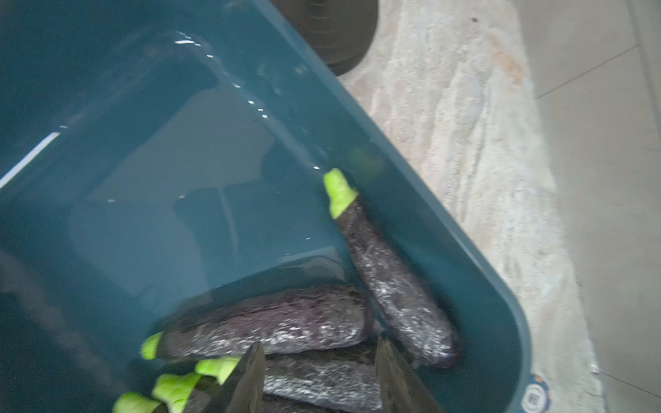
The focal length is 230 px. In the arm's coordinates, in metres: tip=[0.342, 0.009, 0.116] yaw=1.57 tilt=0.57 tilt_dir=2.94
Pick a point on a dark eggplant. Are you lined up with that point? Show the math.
Dark eggplant: pixel (329, 379)
Spot straight below the gripper: (309, 305)
Error right in the image ≈ 0.014 m
Error up in the image ≈ -0.047 m
Image right, in the arm's axes = (cos(yaw), sin(yaw)) = (cos(1.57), sin(1.57)) = (0.001, 1.000)
Image up, in the arm's axes = (-sin(yaw), cos(yaw)) = (-1.000, 0.001)
Move = error right · image right + error up · image up = 0.014 · (0.001, 1.000) + (-0.047) · (-1.000, 0.001) = (0.047, 0.014) m
Goal = tip + move = (0.342, 0.009) + (0.047, 0.014) = (0.389, 0.023) m
Distance to move = √(0.047² + 0.014²) = 0.049 m
Lined up (within 0.02 m)? 0.049 ≥ 0.02, so no
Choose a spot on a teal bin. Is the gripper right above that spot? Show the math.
Teal bin: pixel (180, 121)
Spot straight below the gripper: (309, 305)
Error right in the image ≈ -0.103 m
Error up in the image ≈ 0.130 m
Image right, in the arm's axes = (cos(yaw), sin(yaw)) = (cos(1.57), sin(1.57)) = (0.001, 1.000)
Image up, in the arm's axes = (-sin(yaw), cos(yaw)) = (-1.000, 0.001)
Move = error right · image right + error up · image up = -0.103 · (0.001, 1.000) + 0.130 · (-1.000, 0.001) = (-0.130, -0.103) m
Goal = tip + move = (0.342, 0.009) + (-0.130, -0.103) = (0.212, -0.094) m
Distance to move = √((-0.130)² + (-0.103)²) = 0.166 m
Lined up (within 0.02 m)? 0.166 ≥ 0.02, so no
